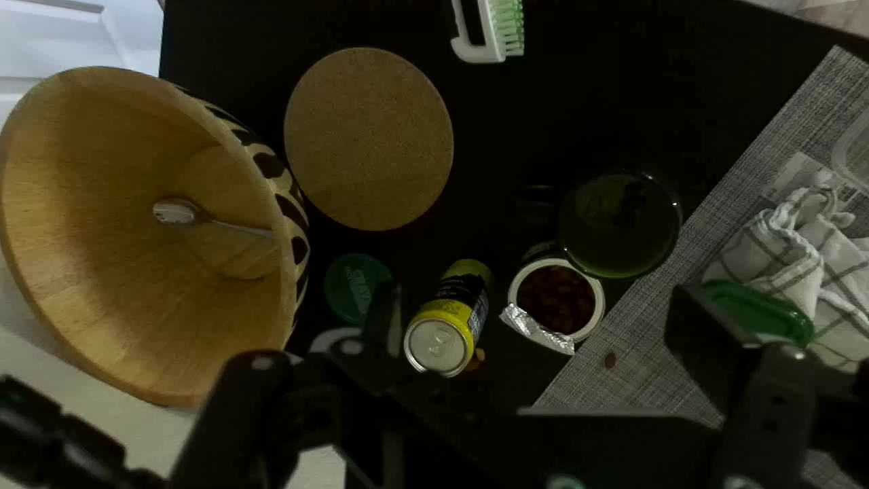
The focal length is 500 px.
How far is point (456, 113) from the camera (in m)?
0.486
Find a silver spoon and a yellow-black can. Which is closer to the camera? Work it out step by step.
Silver spoon: pixel (176, 211), depth ≈ 56.8 cm
Yellow-black can: pixel (451, 319), depth ≈ 38.9 cm
Compare the depths: 38.9 < 56.8
Closer to the camera: yellow-black can
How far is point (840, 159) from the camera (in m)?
0.396
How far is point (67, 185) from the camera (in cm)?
49.5
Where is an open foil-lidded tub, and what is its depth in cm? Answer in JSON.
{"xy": [557, 298], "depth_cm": 46.6}
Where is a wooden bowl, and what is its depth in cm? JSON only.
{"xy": [102, 306], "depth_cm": 52.3}
